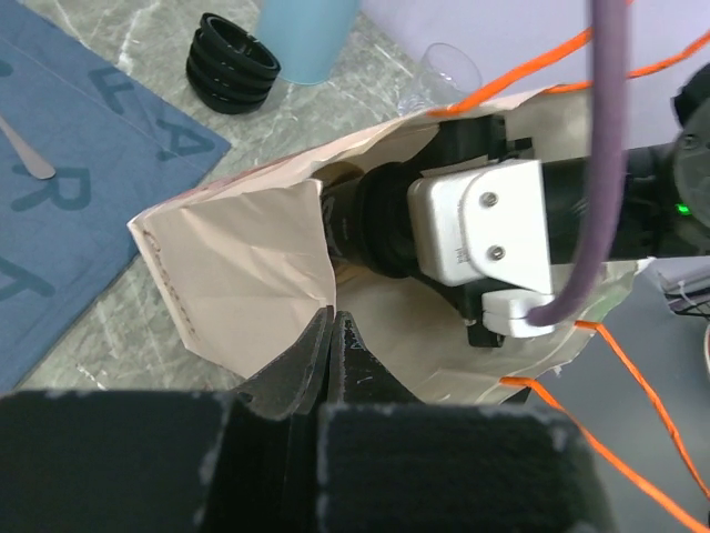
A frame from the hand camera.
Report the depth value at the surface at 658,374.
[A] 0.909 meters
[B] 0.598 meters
B
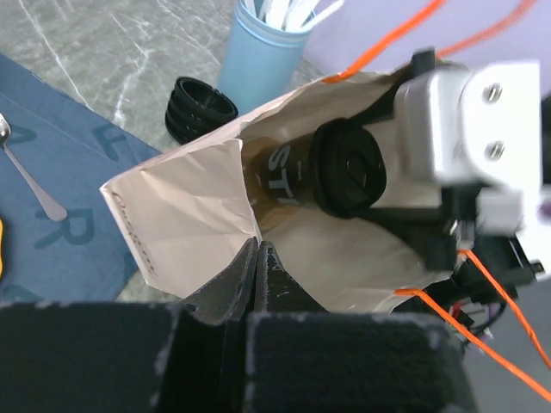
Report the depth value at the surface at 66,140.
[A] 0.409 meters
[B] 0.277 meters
A
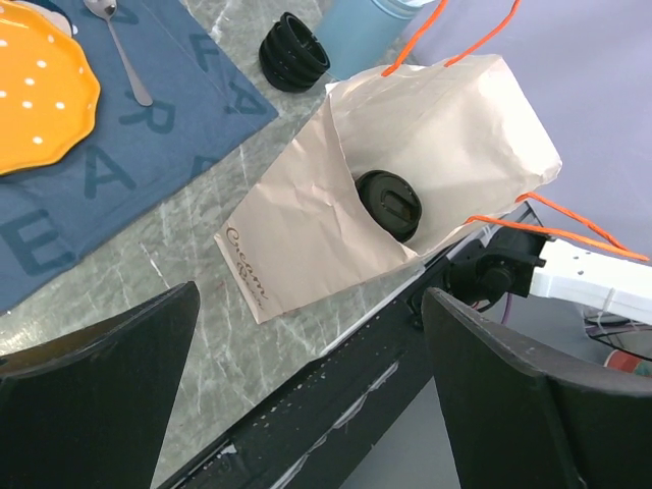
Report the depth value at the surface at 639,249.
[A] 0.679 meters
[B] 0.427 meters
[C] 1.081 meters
A
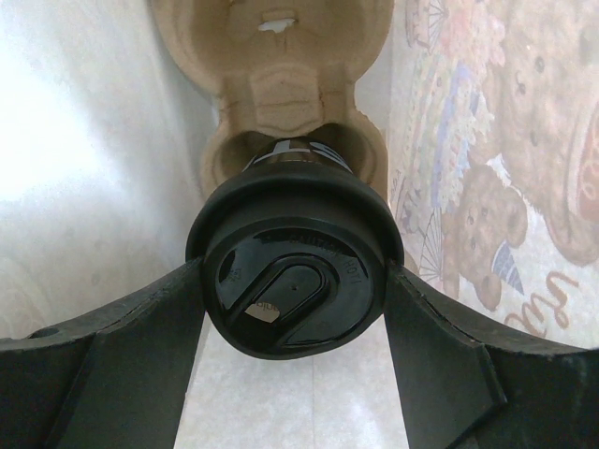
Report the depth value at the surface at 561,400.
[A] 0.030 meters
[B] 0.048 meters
B
